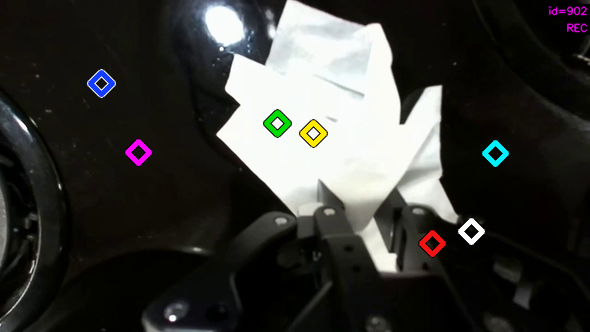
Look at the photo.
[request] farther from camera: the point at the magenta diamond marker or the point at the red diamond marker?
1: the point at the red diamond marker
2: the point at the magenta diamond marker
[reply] 2
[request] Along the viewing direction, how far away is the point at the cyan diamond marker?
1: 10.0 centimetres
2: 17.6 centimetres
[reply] 2
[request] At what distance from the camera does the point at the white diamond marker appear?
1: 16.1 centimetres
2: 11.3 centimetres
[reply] 2
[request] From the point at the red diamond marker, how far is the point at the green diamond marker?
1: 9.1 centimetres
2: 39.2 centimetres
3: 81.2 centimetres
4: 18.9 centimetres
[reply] 1
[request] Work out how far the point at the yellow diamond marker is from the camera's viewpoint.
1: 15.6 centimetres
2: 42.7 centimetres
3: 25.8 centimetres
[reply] 1
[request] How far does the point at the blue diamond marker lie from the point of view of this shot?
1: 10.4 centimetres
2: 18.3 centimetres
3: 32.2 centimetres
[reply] 2
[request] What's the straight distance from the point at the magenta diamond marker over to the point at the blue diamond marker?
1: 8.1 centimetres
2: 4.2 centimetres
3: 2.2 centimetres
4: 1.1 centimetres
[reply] 2
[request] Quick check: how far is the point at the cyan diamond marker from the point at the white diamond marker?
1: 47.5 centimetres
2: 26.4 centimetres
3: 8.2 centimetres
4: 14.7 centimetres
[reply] 3
